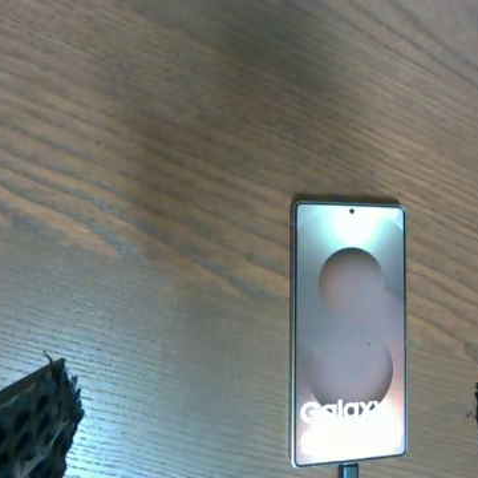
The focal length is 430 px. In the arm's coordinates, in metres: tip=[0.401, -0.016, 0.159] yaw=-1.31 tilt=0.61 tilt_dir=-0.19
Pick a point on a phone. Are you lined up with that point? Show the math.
Phone: pixel (348, 247)
Where the gripper would land if lowered vertically: (183, 320)
Gap right in the image ~ 0.100 m
Gap up in the image ~ 0.045 m
Image right, in the arm's axes = (cos(yaw), sin(yaw)) = (cos(-1.31), sin(-1.31)) = (0.258, -0.966)
Image up, in the arm's axes = (-sin(yaw), cos(yaw)) = (0.966, 0.258)
Move = gap right * image right + gap up * image up = 0.100 * (0.258, -0.966) + 0.045 * (0.966, 0.258) = (0.069, -0.085) m
Target = tip + move = (0.401, -0.016) + (0.069, -0.085) = (0.470, -0.101) m
Length of the move = sqrt(0.069**2 + (-0.085)**2) = 0.109 m
Lined up (within 0.02 m)? 0.109 >= 0.02, so no
